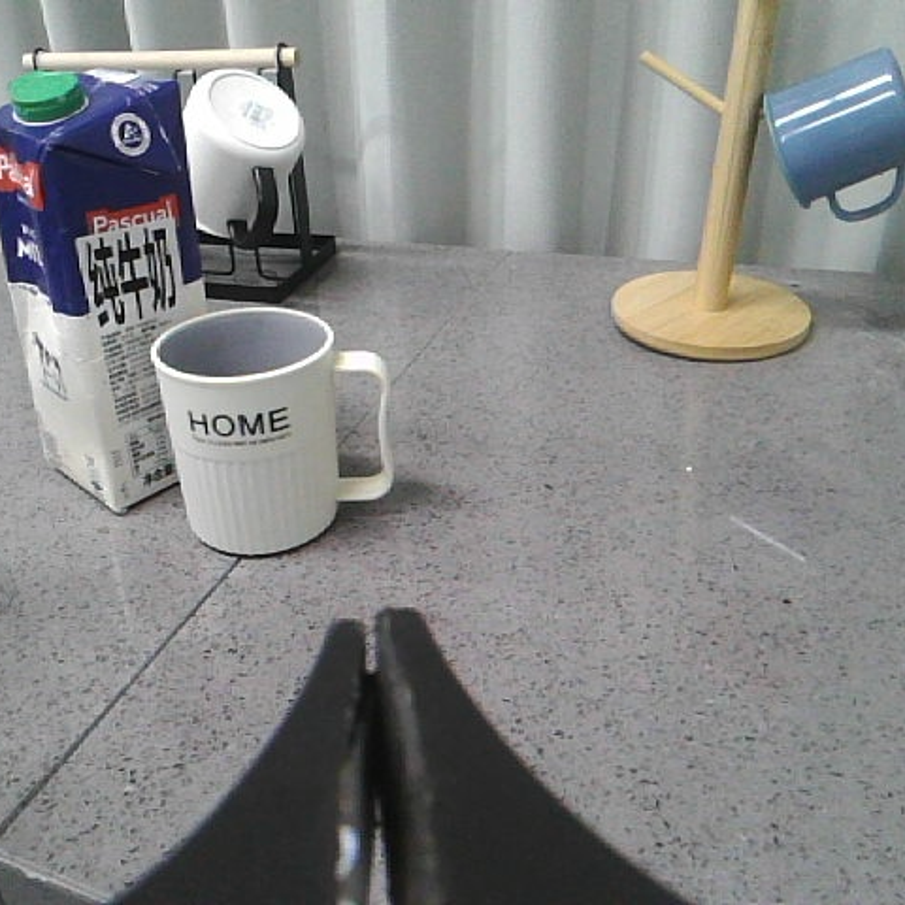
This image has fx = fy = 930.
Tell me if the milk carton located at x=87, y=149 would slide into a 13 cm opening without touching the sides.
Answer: yes
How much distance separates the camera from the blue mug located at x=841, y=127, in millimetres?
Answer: 531 mm
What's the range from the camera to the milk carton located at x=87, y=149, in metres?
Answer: 0.393 m
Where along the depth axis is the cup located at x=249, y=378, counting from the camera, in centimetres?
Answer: 39.1 cm
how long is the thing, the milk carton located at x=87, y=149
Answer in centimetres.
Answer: 20.5 cm
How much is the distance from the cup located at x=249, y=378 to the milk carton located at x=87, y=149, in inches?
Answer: 4.6 in
